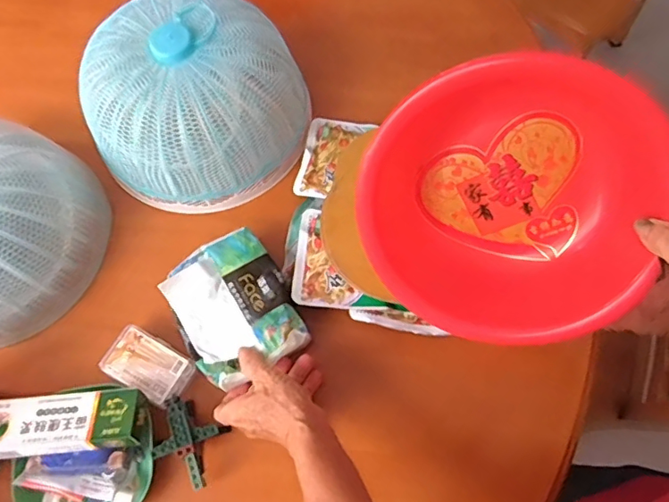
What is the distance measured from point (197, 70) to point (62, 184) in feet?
0.62

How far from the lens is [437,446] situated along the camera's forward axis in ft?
1.73

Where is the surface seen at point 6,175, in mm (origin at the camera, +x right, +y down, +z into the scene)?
(-313, -72, 525)

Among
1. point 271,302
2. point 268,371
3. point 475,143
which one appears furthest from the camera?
point 271,302

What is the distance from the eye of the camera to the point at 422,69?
683 millimetres

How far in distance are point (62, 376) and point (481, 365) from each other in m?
0.43

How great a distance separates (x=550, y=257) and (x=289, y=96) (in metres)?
0.32

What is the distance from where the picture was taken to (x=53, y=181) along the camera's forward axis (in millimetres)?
557

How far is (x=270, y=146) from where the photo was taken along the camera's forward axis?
0.56 meters

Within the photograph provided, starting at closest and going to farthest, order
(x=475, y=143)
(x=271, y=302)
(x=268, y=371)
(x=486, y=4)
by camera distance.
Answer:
1. (x=475, y=143)
2. (x=268, y=371)
3. (x=271, y=302)
4. (x=486, y=4)

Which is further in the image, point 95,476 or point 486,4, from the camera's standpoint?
point 486,4

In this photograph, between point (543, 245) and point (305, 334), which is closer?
point (543, 245)

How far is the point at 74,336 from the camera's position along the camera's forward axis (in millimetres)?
575

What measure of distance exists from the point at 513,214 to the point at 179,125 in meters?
0.33

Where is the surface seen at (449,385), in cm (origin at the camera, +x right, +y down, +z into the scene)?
(12.0, 14.0, 54.3)

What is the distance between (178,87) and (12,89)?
0.29 metres

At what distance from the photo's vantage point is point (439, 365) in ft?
1.79

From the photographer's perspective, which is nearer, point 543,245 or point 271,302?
point 543,245

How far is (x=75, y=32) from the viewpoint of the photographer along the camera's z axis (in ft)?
2.29

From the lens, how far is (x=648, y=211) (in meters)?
0.36

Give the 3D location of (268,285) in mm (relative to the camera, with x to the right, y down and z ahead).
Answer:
(-66, 35, 538)

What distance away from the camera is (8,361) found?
0.57 meters

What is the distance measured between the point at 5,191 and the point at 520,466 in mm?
562
